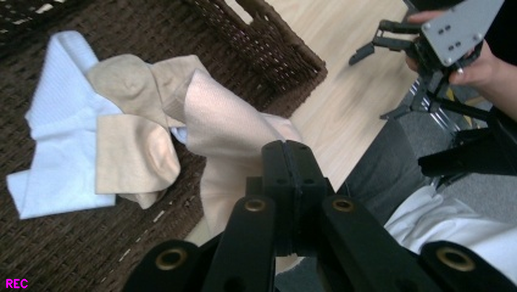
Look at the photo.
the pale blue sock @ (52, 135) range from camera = 10.6 inches
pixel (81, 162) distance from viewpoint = 11.0 inches
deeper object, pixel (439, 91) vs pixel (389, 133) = pixel (389, 133)
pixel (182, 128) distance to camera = 12.4 inches
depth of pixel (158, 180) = 10.8 inches
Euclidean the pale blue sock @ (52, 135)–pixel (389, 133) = 20.8 inches
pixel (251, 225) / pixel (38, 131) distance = 11.6 inches
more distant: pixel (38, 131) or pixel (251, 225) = pixel (38, 131)
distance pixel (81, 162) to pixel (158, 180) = 3.4 inches
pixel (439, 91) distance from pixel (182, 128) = 13.0 inches
